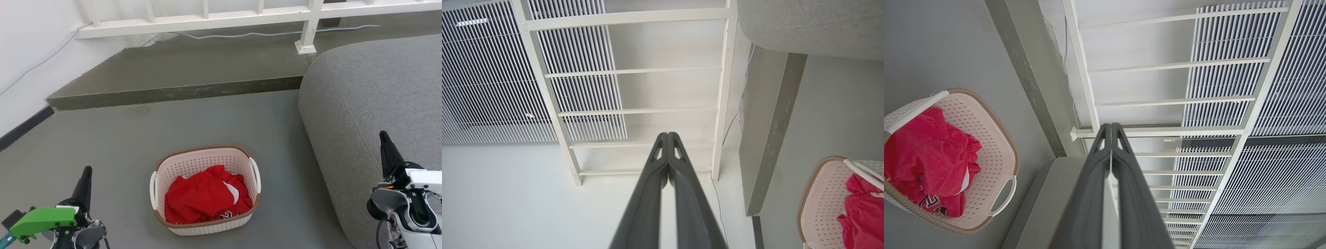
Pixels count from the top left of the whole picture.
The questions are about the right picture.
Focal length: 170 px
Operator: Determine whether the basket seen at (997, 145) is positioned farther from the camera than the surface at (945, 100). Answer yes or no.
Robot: Yes
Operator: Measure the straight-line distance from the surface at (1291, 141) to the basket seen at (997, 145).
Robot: Close to 1525 millimeters.
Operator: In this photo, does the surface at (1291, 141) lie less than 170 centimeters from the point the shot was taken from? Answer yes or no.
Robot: Yes
